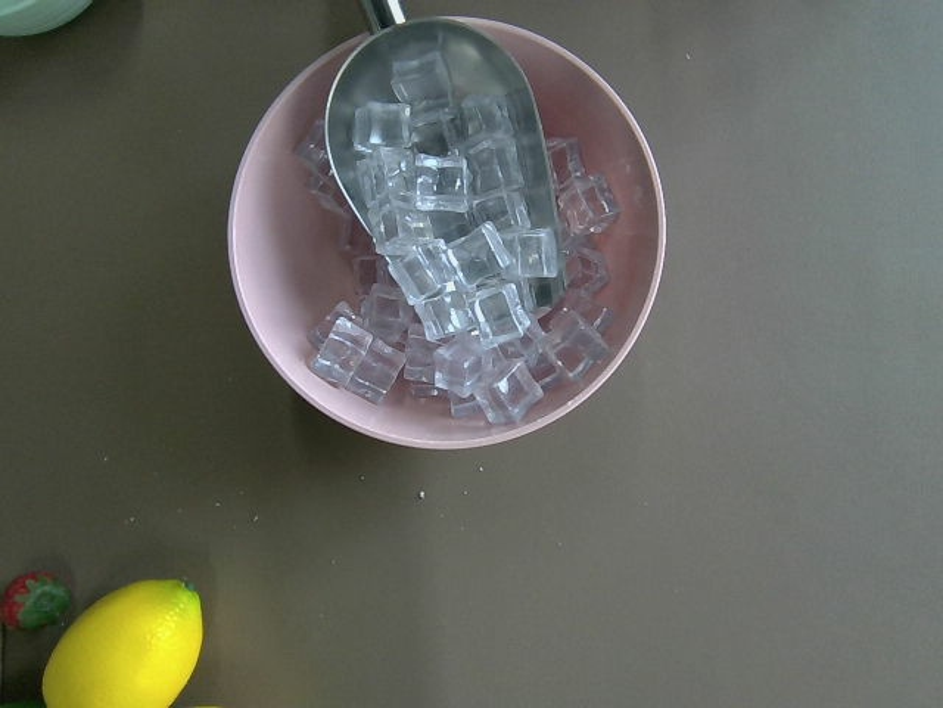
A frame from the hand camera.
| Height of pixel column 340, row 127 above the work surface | 10 cm |
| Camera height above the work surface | 40 cm |
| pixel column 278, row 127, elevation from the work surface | 9 cm |
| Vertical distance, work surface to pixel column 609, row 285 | 5 cm |
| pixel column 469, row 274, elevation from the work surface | 9 cm |
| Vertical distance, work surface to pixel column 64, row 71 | 0 cm |
